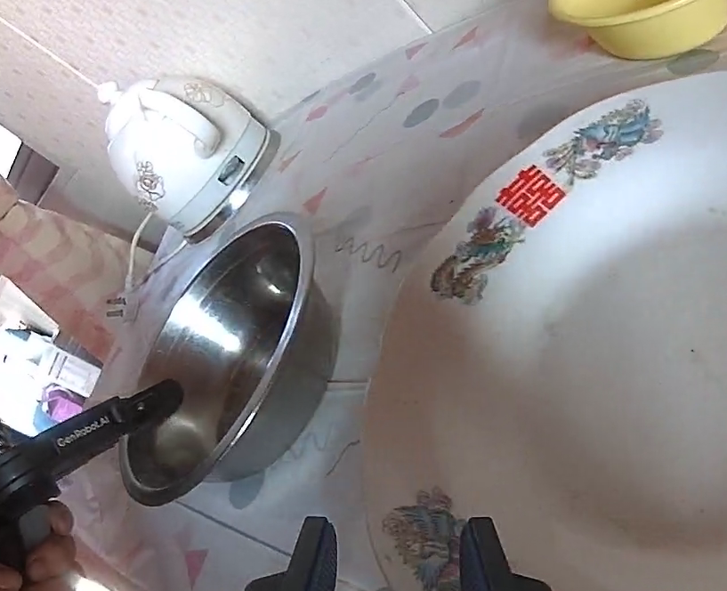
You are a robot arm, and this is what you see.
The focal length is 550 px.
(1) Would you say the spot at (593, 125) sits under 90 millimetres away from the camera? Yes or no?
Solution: no
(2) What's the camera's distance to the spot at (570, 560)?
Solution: 12.5 centimetres
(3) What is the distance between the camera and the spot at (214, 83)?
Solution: 61.2 centimetres
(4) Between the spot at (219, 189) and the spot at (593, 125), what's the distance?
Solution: 42.4 centimetres
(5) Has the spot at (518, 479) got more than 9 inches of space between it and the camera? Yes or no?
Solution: no
